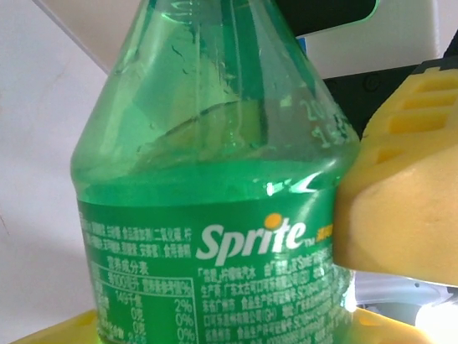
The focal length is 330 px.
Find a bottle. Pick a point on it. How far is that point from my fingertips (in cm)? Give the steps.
Where the fingertips would meet: at (231, 323), depth ≈ 9.4 cm
Bottle: at (217, 147), depth ≈ 5.4 cm
Ahead = object depth - fingertip depth = 5.4 - 9.4 = -4.0 cm
Right of the fingertips ≈ -0.3 cm
Down from the fingertips ≈ -4.4 cm
Distance = sqrt(ahead^2 + right^2 + down^2) = sqrt((-4.0)^2 + (-0.3)^2 + (-4.4)^2) = 6.0 cm
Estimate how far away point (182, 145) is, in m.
0.06
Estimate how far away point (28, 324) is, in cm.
31.2
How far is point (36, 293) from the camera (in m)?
0.33
